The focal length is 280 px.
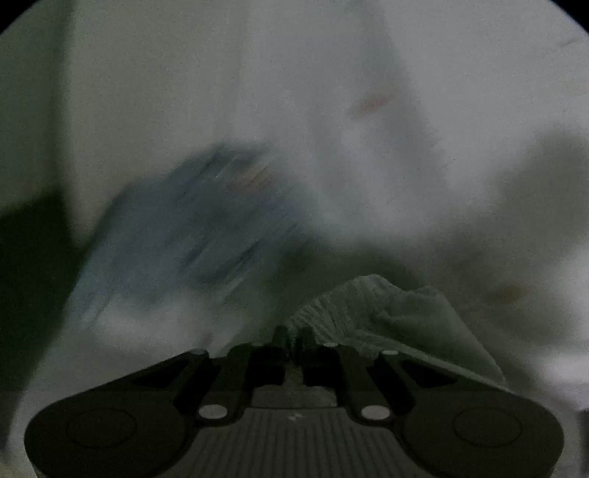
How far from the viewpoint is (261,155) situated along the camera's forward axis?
1.697ft

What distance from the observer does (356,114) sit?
496mm

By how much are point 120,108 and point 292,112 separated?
377mm

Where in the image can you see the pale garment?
(372,313)

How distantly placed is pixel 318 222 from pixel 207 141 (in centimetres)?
32.1

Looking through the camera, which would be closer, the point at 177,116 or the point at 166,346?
the point at 166,346

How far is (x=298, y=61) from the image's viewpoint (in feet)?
1.639

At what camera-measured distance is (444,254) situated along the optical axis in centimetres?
49.3

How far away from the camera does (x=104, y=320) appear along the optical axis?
28.9 centimetres

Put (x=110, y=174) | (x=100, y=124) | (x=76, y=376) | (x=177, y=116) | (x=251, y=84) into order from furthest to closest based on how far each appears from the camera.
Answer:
1. (x=251, y=84)
2. (x=177, y=116)
3. (x=110, y=174)
4. (x=100, y=124)
5. (x=76, y=376)

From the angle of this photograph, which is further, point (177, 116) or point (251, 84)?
point (251, 84)

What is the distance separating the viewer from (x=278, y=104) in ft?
1.847

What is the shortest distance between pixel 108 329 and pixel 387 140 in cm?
56.6

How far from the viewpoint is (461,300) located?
0.506 meters

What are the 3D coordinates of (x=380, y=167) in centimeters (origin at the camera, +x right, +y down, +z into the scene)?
(16.8, -19.2, 51.1)

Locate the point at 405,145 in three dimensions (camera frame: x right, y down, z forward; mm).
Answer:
(208, -226, 462)

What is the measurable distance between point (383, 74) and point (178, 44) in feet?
1.284

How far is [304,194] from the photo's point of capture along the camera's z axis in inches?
25.38
